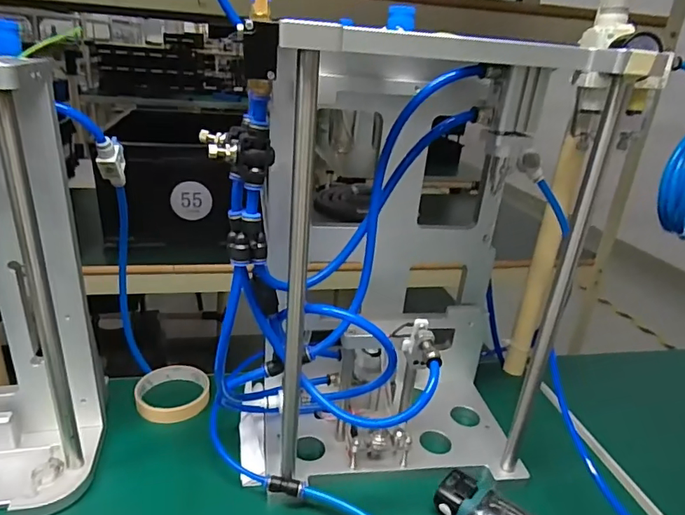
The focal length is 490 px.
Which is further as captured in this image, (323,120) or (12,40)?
(323,120)

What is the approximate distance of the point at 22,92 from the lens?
34.3cm

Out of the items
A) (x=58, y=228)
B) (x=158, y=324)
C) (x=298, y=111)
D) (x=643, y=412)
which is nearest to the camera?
(x=298, y=111)

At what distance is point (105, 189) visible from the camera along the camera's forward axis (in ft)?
3.40

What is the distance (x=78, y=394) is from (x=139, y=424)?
0.271 ft

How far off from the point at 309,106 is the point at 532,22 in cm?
73.6

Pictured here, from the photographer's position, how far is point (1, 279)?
0.42 m

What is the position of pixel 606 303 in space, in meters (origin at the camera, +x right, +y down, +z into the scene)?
(1.243, 0.216, 2.335)

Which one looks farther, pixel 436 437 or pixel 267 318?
pixel 436 437

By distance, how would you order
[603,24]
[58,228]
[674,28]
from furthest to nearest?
[674,28], [603,24], [58,228]

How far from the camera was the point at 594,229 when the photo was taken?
1270mm

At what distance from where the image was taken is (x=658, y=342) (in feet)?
7.32

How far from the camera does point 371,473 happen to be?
494 millimetres

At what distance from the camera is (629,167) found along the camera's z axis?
121.4cm

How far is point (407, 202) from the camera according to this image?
535mm

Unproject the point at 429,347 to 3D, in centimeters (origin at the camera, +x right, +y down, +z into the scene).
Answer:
(7.7, 8.0, 43.3)

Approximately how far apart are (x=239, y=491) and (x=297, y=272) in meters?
0.24

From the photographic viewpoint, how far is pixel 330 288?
0.65 m

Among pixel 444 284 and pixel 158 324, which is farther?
pixel 158 324

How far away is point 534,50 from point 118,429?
0.55 m

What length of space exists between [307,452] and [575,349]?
3.591ft

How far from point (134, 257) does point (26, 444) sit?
2.175 feet

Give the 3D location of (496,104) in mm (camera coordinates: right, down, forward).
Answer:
(127, -127, 414)
